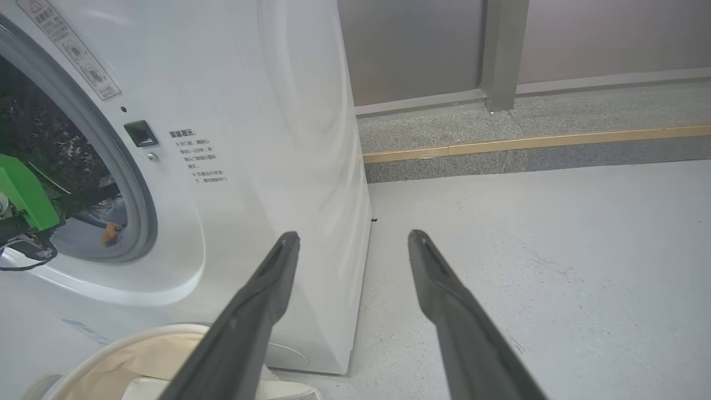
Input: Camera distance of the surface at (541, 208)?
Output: About 76.1 centimetres.
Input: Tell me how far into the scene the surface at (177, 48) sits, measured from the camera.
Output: Its depth is about 17.2 centimetres.
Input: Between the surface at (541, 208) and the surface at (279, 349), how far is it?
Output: The distance is about 75.4 centimetres.
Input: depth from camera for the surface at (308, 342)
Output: Roughly 40.3 centimetres from the viewpoint.
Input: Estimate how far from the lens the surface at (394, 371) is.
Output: Close to 49.7 centimetres.
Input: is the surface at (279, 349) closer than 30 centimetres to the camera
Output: Nope.
